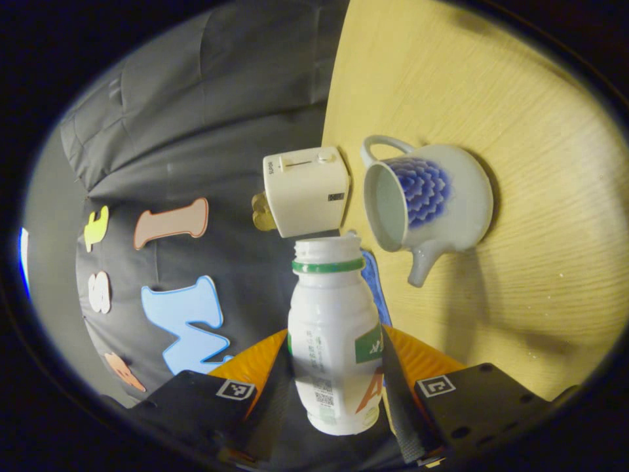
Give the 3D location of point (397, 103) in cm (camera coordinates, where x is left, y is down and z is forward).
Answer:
(-9.8, -18.7, 19.1)

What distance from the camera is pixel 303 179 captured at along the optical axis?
0.35 meters

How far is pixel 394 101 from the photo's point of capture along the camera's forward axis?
0.642 ft

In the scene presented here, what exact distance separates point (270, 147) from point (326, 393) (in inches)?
28.36

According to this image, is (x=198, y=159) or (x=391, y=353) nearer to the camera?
(x=391, y=353)

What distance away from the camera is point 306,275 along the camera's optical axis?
0.341 feet

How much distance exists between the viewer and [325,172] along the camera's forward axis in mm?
358

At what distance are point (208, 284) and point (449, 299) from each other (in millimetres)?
539

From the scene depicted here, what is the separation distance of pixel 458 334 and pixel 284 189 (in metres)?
0.35

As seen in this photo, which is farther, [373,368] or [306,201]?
[306,201]

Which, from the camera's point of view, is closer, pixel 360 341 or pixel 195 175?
pixel 360 341

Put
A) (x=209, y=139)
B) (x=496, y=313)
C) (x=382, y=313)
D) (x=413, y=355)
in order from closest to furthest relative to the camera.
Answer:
(x=413, y=355) → (x=496, y=313) → (x=382, y=313) → (x=209, y=139)

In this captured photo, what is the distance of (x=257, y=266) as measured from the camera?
0.53 meters

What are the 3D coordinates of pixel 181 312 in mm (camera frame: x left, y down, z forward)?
(380, 240, 461)

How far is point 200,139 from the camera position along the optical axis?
0.58 metres

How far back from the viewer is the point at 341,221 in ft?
1.63

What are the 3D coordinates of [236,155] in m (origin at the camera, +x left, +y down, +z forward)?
(0.274, -0.313, 0.631)

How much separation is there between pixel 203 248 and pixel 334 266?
55.4 centimetres

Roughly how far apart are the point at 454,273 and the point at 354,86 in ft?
1.23

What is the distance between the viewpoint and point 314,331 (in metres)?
0.10

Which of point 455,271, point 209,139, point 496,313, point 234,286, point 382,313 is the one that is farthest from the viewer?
point 209,139

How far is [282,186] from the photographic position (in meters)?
0.35

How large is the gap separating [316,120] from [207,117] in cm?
37.1
